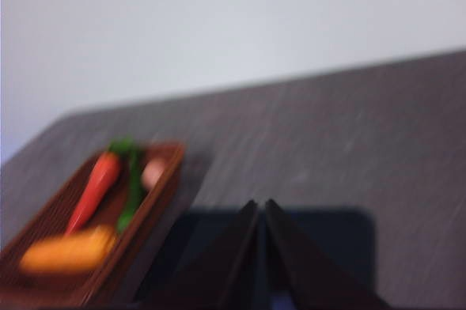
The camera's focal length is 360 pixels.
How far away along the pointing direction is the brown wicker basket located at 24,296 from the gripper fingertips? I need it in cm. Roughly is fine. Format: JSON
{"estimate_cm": 20}
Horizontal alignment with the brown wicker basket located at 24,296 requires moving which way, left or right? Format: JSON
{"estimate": "left"}
